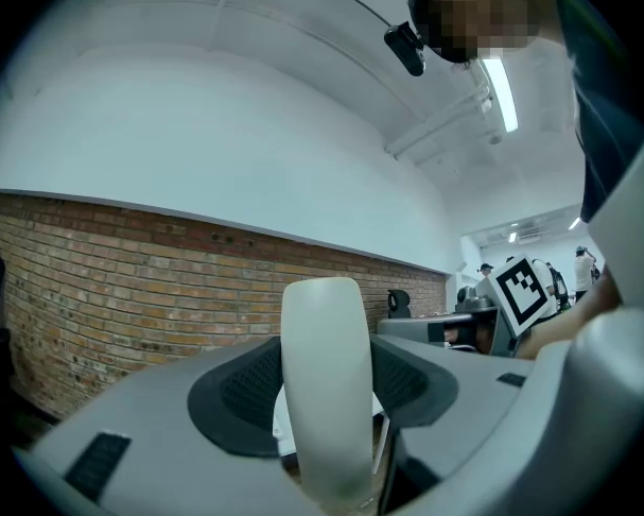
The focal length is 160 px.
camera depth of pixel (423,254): 168.4 centimetres
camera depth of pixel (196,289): 65.8 centimetres
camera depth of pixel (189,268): 65.4 centimetres
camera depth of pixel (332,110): 125.8 centimetres
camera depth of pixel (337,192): 107.8 centimetres
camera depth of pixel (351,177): 119.1 centimetres
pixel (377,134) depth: 163.2 centimetres
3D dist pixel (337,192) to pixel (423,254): 129.8 centimetres
